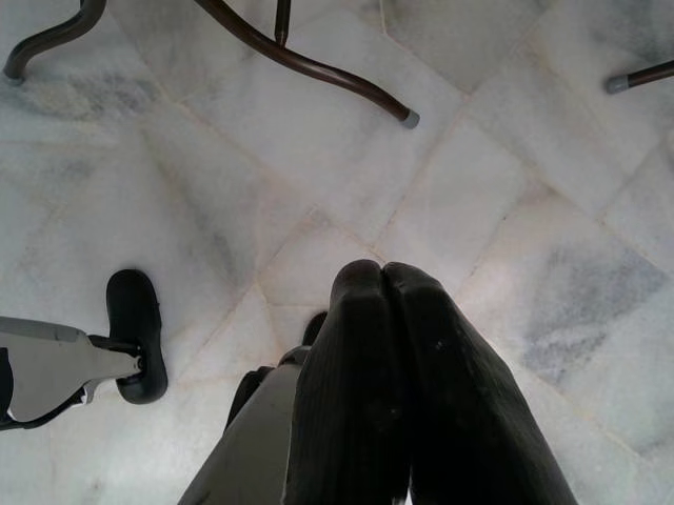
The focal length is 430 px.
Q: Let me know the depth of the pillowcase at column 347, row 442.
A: pillowcase not visible
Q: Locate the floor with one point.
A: column 506, row 188
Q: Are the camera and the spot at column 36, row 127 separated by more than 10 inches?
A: yes
